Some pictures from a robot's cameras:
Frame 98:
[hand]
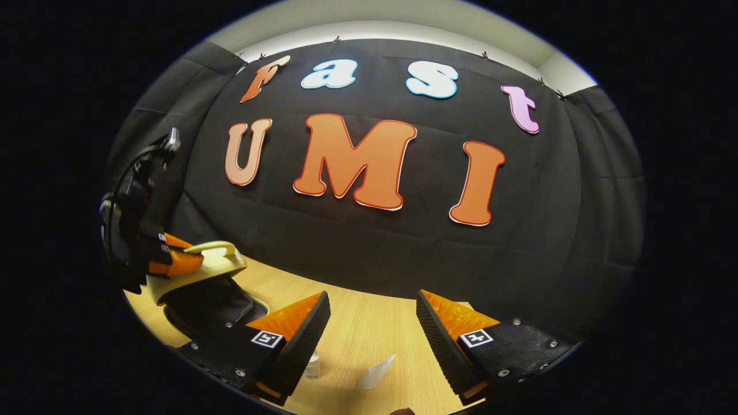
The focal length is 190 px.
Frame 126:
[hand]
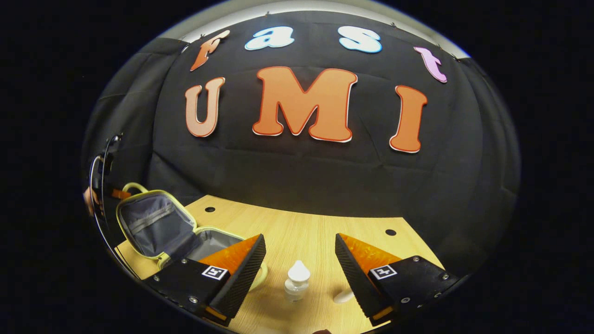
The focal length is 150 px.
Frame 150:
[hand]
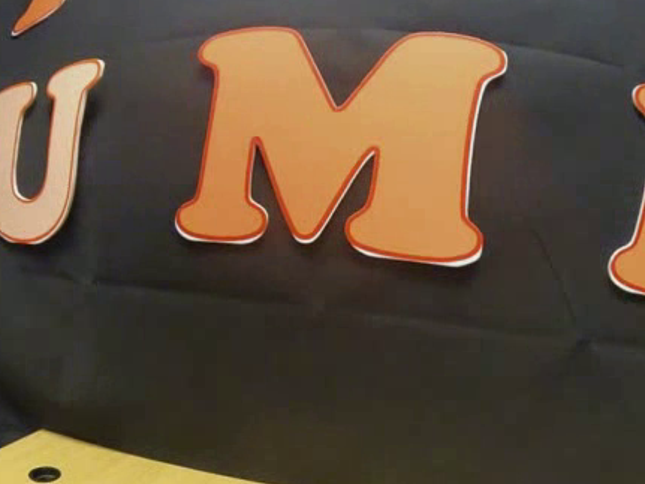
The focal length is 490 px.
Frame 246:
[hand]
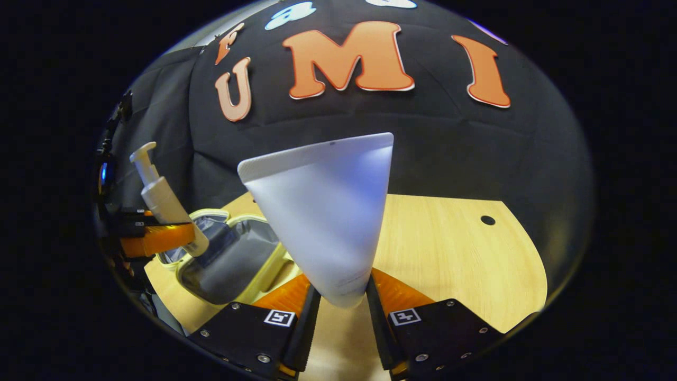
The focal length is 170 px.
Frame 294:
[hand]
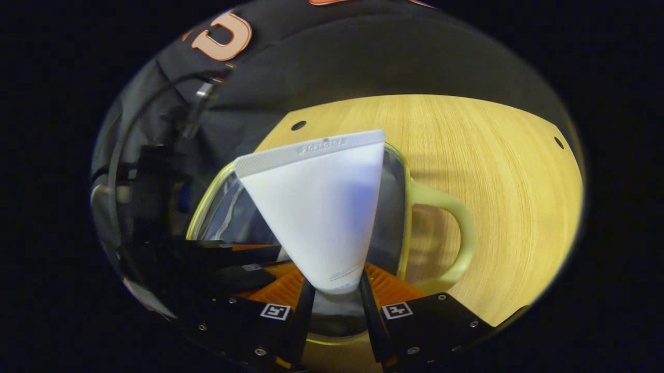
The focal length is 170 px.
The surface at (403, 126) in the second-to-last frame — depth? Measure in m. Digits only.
0.383

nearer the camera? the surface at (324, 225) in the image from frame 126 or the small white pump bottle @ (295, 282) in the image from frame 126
small white pump bottle @ (295, 282) in the image from frame 126

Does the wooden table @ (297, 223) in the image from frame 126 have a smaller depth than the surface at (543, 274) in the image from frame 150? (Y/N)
N

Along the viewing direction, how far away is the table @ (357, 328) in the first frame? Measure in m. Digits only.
0.453

